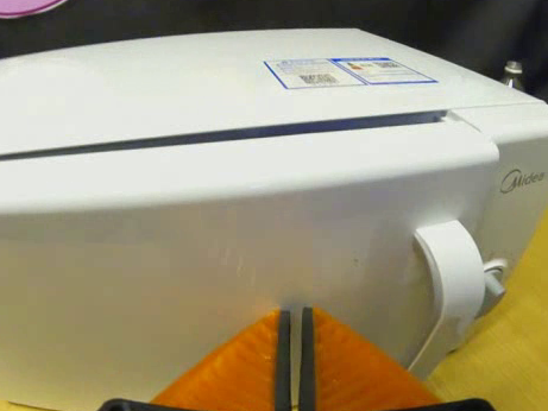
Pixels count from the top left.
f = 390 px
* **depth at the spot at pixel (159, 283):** 0.125 m
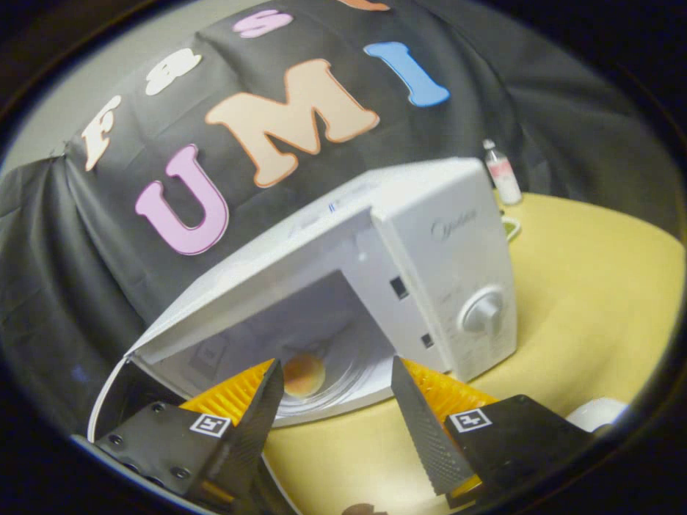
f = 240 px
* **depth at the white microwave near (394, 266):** 0.177 m
